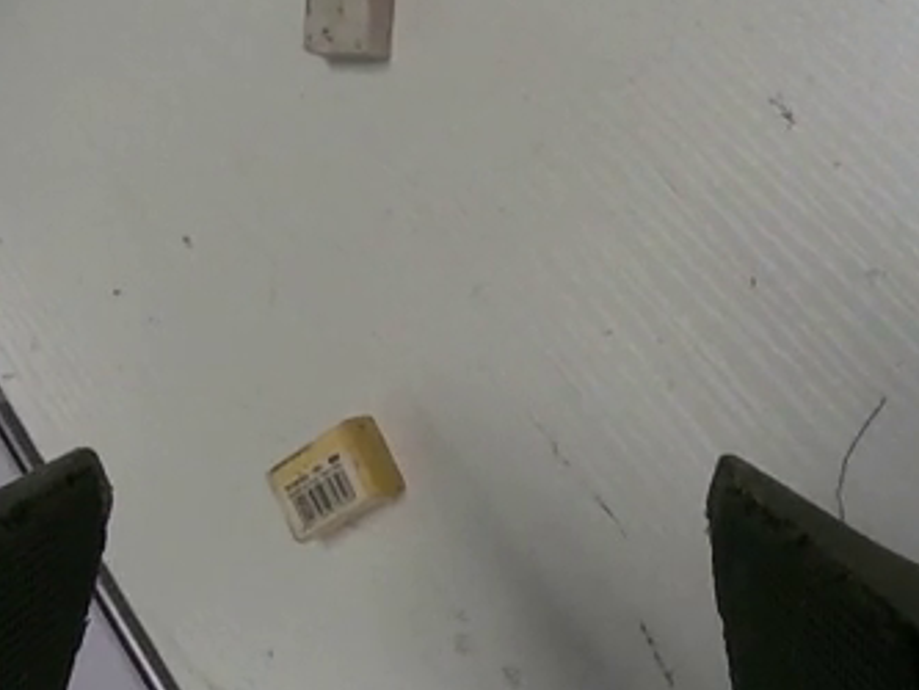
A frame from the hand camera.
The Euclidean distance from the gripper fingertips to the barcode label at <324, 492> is 0.14 meters.
